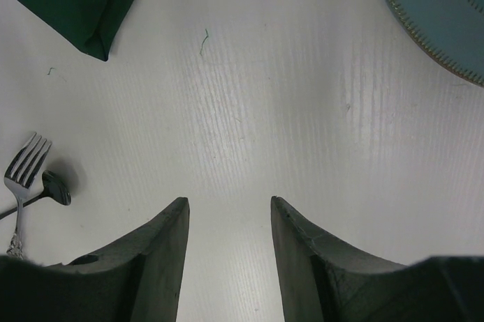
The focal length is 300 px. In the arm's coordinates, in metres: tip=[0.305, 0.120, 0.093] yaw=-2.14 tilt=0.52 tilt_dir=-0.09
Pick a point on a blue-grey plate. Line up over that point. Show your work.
Blue-grey plate: at (471, 33)
Where the gripper would land: (259, 144)
Offset right in the picture ≈ 0.109 m
Offset up in the picture ≈ 0.077 m
Picture right, in the arm's axes = (cos(yaw), sin(yaw)) = (cos(-2.14), sin(-2.14)) = (-0.539, -0.842)
Picture up, in the arm's axes = (-sin(yaw), cos(yaw)) = (0.842, -0.539)
Move = offset right × picture right + offset up × picture up = 0.109 × (-0.539, -0.842) + 0.077 × (0.842, -0.539) = (0.006, -0.133) m
Target = tip + move = (0.305, 0.120) + (0.006, -0.133) = (0.311, -0.013) m
Length of the move = √(0.006² + (-0.133)²) = 0.133 m
Lined up to begin with (within 0.02 m)? 0.133 ≥ 0.02, so no
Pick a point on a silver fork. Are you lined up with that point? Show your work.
Silver fork: at (22, 170)
Where the gripper would land: (259, 144)
Offset right in the picture ≈ -0.220 m
Offset up in the picture ≈ -0.040 m
Picture right, in the arm's axes = (cos(yaw), sin(yaw)) = (cos(-2.14), sin(-2.14)) = (-0.539, -0.842)
Picture up, in the arm's axes = (-sin(yaw), cos(yaw)) = (0.842, -0.539)
Move = offset right × picture right + offset up × picture up = -0.220 × (-0.539, -0.842) + (-0.040) × (0.842, -0.539) = (0.085, 0.207) m
Target = tip + move = (0.305, 0.120) + (0.085, 0.207) = (0.390, 0.327) m
Length of the move = √(0.085² + 0.207²) = 0.224 m
Lined up (within 0.02 m)? 0.224 ≥ 0.02, so no
